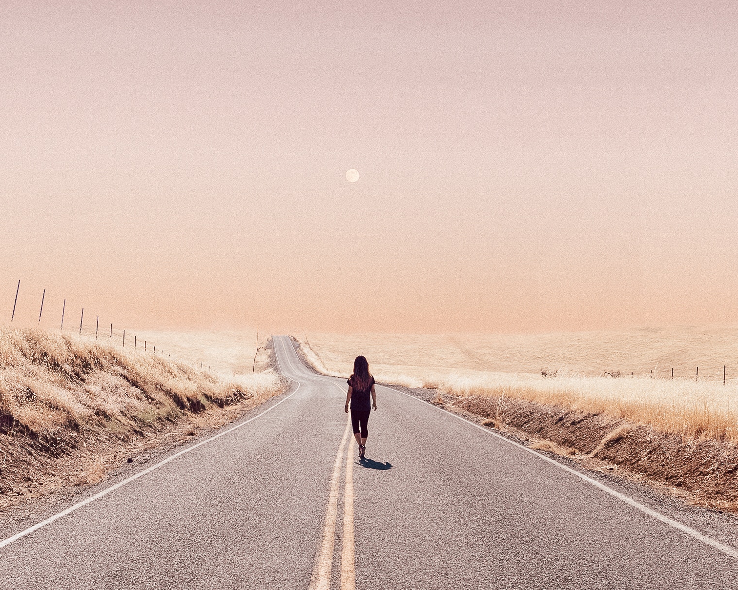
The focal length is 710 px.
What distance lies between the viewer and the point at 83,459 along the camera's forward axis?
14.0m

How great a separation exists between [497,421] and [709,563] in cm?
1721

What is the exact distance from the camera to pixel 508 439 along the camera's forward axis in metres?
18.6

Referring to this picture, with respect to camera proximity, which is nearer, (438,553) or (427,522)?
(438,553)

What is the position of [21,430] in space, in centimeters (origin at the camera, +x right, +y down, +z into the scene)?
(-701, 277, 1351)

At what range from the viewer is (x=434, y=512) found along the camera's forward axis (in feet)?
30.1

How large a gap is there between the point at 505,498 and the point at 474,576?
398 cm

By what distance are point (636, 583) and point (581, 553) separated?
0.95 metres

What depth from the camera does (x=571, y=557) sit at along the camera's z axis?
7.18 meters

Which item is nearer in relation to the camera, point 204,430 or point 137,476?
point 137,476

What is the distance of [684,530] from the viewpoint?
8544 mm

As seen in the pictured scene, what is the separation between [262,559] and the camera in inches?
267

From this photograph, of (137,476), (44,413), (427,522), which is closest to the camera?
(427,522)

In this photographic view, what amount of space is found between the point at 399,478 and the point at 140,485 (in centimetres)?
423

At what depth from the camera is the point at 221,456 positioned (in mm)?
14320

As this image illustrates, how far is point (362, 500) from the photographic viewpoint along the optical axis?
9897mm

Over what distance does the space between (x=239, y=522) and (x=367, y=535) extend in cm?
158

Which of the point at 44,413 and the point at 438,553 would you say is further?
the point at 44,413

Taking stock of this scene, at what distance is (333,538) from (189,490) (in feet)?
11.6

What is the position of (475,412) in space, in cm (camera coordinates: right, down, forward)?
(394, 453, 2801)

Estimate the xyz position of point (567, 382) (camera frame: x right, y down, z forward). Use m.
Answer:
(7.56, 3.43, 28.83)

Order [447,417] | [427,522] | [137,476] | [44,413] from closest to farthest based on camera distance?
1. [427,522]
2. [137,476]
3. [44,413]
4. [447,417]

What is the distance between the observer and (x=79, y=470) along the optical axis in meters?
12.9
